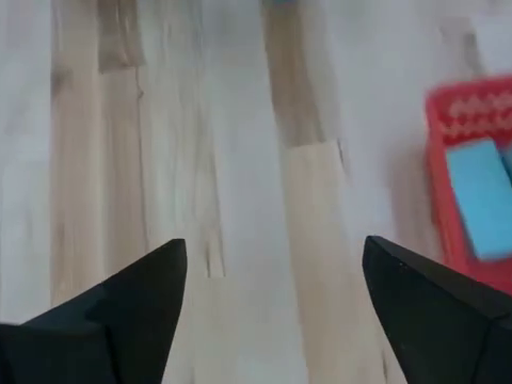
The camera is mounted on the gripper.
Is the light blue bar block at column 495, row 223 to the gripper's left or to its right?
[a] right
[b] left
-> a
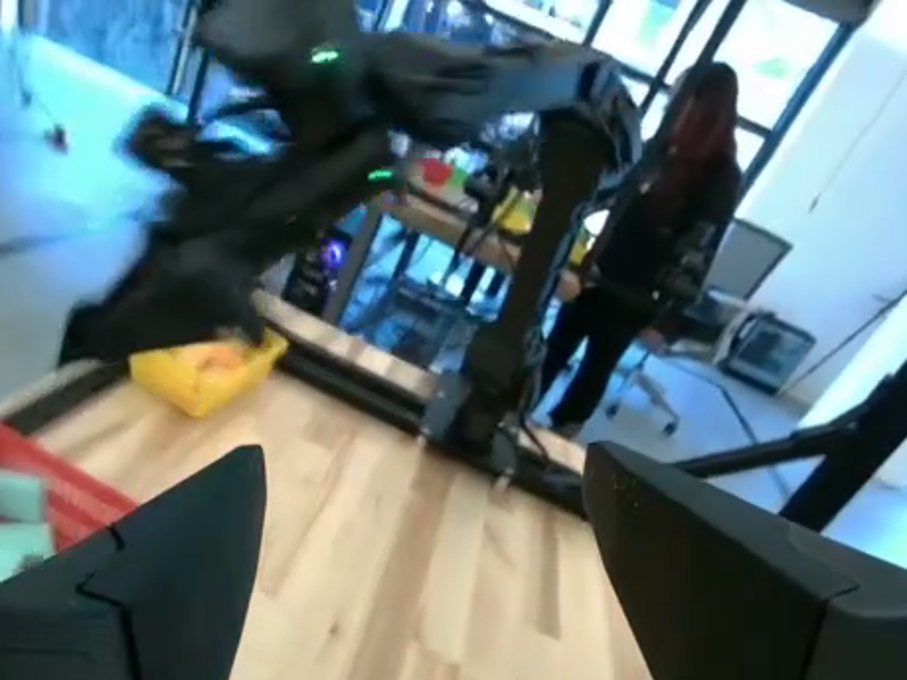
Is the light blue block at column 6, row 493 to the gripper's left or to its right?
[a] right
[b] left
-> b
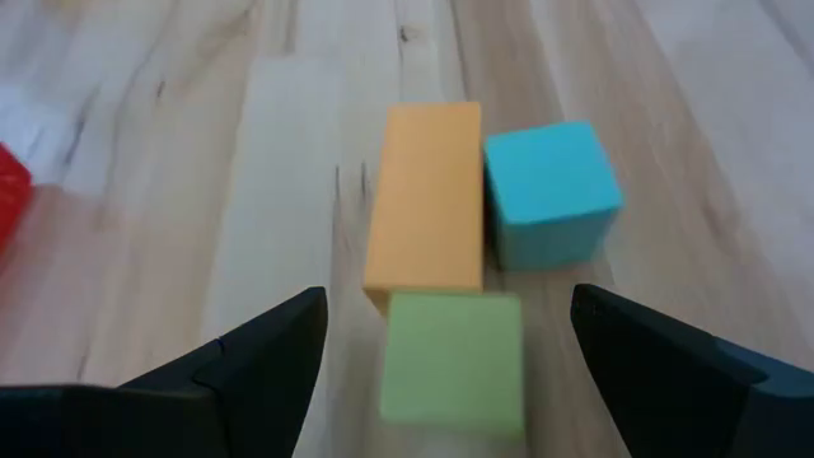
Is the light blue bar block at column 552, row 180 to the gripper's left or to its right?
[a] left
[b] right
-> b
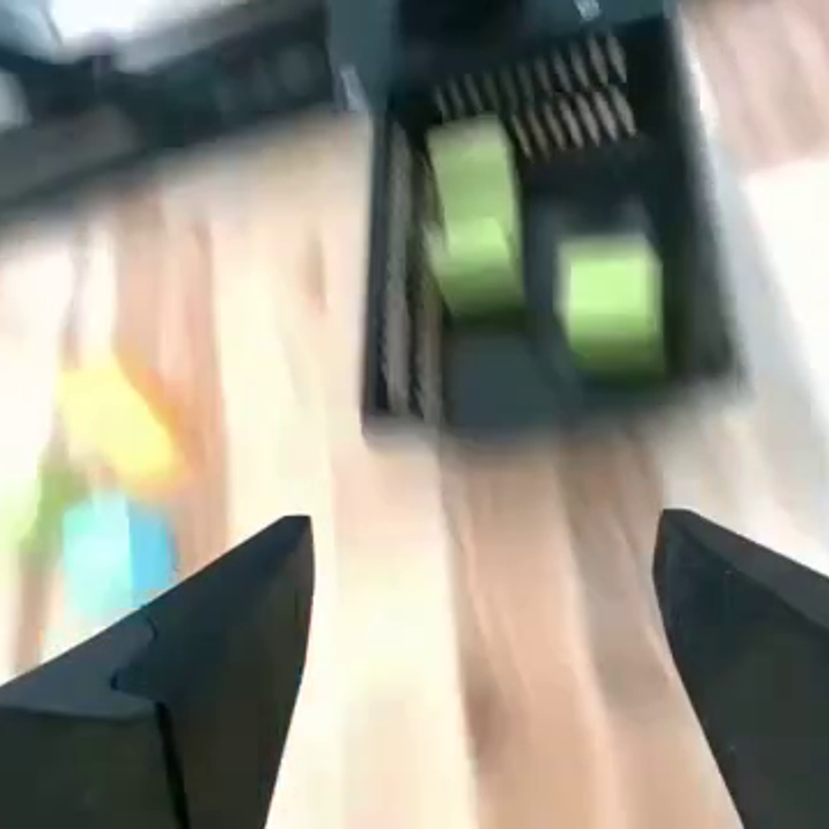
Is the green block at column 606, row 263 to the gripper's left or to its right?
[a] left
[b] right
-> b
